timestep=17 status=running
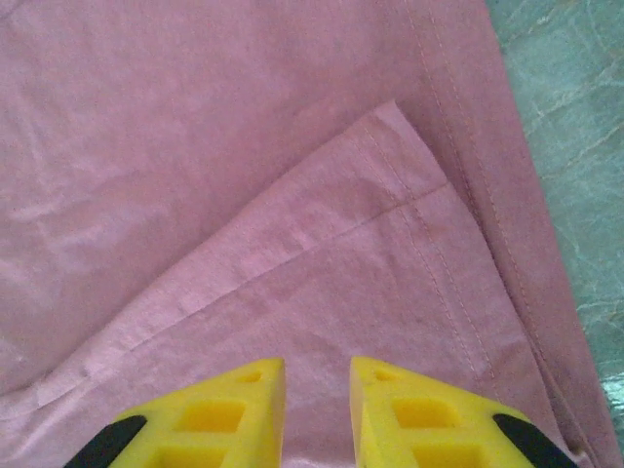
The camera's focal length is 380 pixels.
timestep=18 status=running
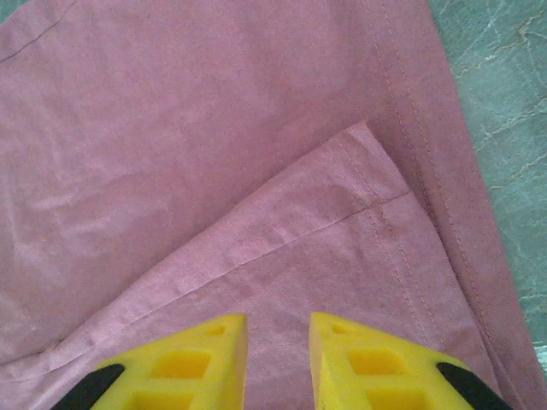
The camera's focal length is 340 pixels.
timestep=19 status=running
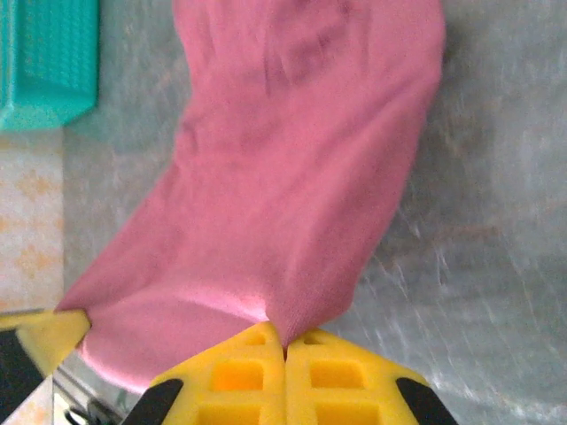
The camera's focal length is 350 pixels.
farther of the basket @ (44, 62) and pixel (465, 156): the basket @ (44, 62)
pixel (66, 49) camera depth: 458 mm
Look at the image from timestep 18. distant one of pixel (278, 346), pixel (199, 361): pixel (278, 346)
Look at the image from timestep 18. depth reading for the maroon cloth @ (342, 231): 147 mm
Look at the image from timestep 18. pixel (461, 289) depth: 134 mm
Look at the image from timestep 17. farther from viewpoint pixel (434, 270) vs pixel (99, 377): pixel (99, 377)
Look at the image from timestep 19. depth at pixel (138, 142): 411 mm
